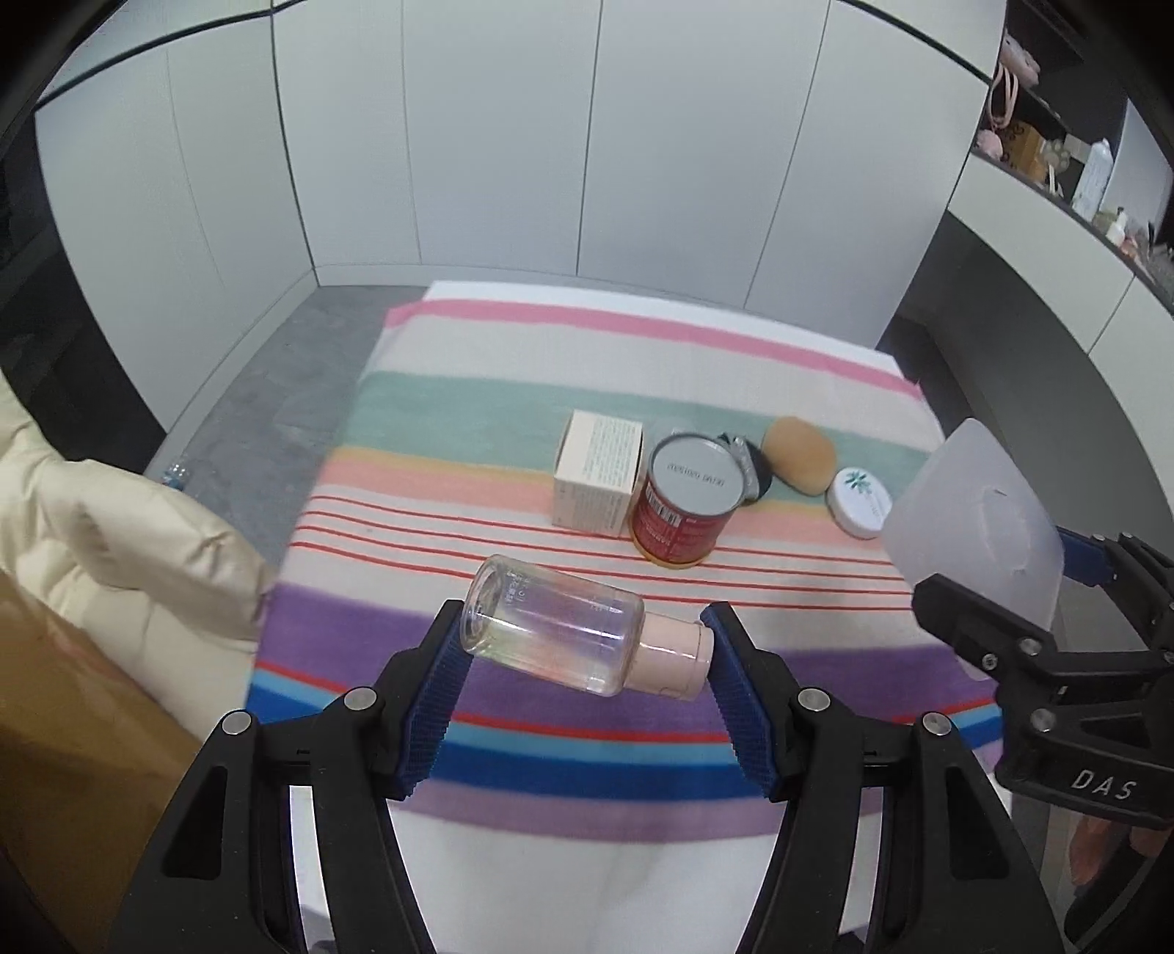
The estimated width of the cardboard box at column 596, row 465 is 4.2 centimetres.
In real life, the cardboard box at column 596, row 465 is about 6.8 centimetres long.
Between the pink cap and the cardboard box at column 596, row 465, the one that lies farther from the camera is the cardboard box.
